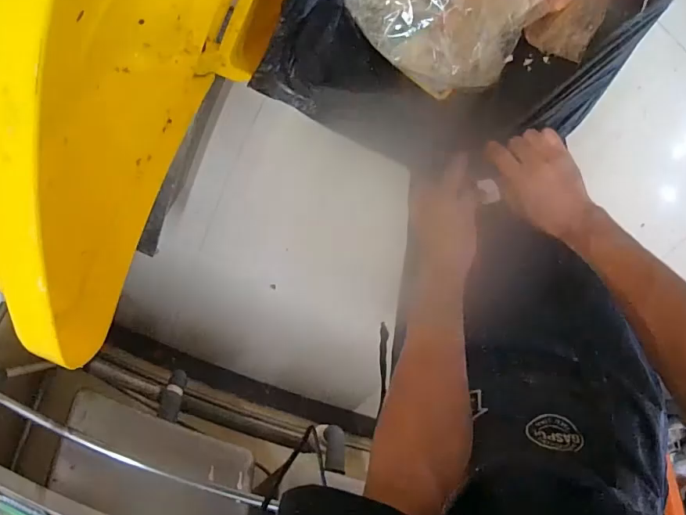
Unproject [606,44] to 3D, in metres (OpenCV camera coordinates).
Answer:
(0.247, -0.213, 0.388)

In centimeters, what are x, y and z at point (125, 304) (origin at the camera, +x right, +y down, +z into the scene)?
(-74.2, 15.1, 150.8)

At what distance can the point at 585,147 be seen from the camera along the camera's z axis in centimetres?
101.0

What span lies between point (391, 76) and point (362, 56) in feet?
0.15

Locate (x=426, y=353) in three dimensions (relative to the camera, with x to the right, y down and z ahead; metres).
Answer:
(0.072, 0.084, 0.412)

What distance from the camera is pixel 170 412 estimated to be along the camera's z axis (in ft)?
3.98

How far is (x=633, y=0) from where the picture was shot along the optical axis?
359 millimetres

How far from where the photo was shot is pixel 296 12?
0.42 metres

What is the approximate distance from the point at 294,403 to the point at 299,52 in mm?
1458

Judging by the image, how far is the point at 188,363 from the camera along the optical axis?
5.453 feet

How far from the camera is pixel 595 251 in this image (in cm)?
40.1

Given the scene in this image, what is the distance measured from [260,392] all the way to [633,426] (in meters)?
1.46

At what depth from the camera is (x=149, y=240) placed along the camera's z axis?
100.7 centimetres

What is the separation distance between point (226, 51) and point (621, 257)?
0.43 metres

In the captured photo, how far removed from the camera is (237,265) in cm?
142.7

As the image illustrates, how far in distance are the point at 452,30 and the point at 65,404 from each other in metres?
1.22

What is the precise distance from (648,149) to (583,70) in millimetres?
752

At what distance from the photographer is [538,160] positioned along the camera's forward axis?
1.413ft
